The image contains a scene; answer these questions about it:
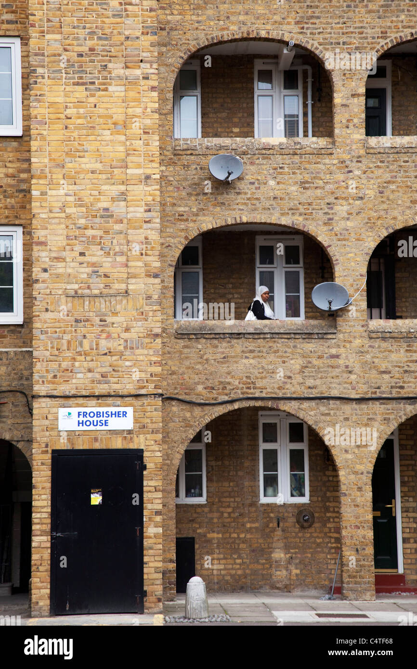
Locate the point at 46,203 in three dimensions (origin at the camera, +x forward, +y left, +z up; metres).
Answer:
(12.26, 2.59, 2.10)

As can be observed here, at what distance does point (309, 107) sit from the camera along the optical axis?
49.6 ft

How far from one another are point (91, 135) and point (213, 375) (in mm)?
4600

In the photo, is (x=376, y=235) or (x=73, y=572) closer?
(x=73, y=572)

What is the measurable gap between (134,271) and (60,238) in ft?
4.26

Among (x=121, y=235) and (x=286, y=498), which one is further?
(x=286, y=498)

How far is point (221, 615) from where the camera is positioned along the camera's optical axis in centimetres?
1199

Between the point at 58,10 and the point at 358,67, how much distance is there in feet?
17.9

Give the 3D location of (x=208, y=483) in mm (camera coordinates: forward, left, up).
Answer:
(14773, 5, -2882)

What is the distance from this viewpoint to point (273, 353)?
13.8m

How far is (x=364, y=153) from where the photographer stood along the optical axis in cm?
1399

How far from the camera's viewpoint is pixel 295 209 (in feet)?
45.6

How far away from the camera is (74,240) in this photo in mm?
12250

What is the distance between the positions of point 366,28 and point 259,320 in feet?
18.9

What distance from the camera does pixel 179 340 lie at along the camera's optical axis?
1371 centimetres

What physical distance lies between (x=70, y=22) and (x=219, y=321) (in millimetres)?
5590

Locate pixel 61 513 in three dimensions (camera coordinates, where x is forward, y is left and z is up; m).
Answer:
(11.79, 2.27, -2.76)

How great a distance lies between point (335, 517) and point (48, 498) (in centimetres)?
580

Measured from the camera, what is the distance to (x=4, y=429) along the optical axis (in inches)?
510

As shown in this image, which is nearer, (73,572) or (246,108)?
(73,572)

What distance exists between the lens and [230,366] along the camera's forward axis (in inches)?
539
